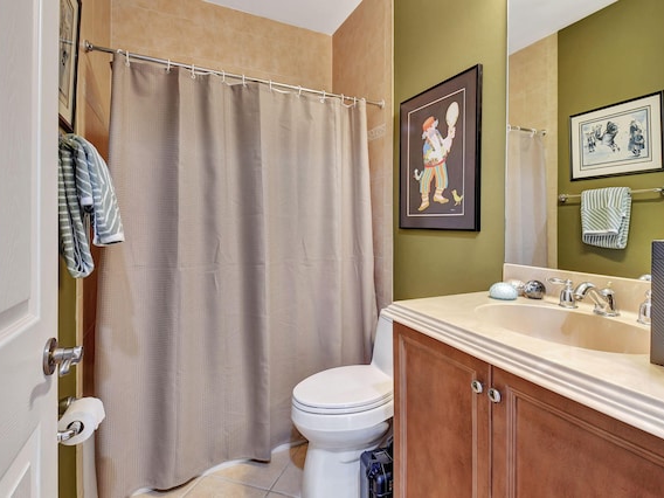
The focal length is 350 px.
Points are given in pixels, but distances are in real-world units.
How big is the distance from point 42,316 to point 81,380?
1082 mm

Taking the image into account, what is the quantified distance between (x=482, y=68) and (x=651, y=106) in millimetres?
645

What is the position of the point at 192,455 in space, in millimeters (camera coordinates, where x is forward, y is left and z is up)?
(1657, 652, -967)

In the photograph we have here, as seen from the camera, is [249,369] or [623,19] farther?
[249,369]

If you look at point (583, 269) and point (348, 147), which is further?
point (348, 147)

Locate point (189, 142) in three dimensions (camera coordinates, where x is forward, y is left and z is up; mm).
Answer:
(1638, 655, 495)

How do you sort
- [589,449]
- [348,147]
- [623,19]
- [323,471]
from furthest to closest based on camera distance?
[348,147] → [323,471] → [623,19] → [589,449]

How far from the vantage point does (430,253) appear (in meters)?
1.69

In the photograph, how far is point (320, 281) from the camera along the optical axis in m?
1.93

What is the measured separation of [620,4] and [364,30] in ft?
4.87

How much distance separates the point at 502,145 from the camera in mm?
1350

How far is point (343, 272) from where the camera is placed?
1.97 metres

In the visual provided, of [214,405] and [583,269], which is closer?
[583,269]

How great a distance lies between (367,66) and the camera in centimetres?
213

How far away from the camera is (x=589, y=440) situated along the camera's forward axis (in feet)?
1.89

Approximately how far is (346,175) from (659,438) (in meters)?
1.68

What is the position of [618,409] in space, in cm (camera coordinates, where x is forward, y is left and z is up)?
(52, -44, -25)

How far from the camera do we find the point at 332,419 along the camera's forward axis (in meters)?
1.31

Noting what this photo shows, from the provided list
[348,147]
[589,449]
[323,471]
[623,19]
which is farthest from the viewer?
[348,147]

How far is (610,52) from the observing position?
1.01 m

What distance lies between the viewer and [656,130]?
2.98 feet

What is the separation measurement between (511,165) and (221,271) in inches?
53.4

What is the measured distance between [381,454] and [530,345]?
906 millimetres
